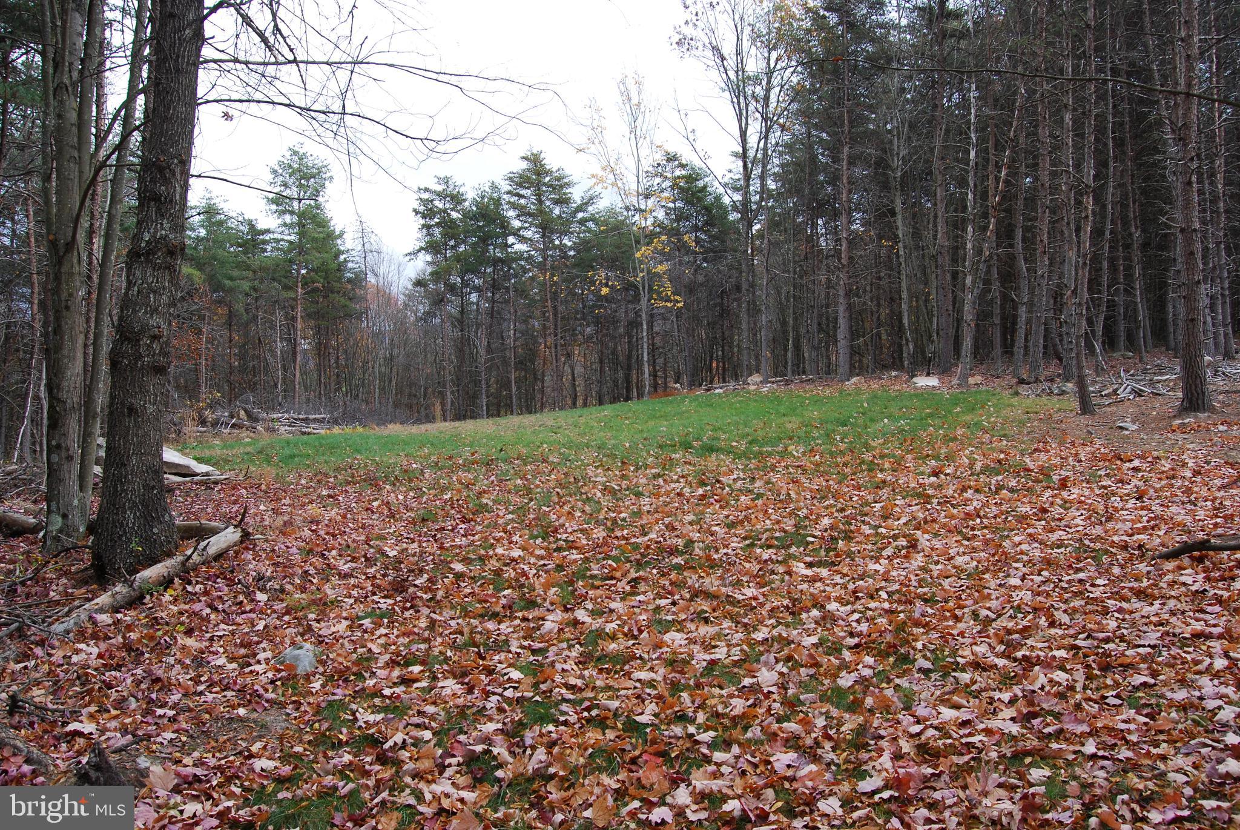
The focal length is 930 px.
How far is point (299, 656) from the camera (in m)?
5.405
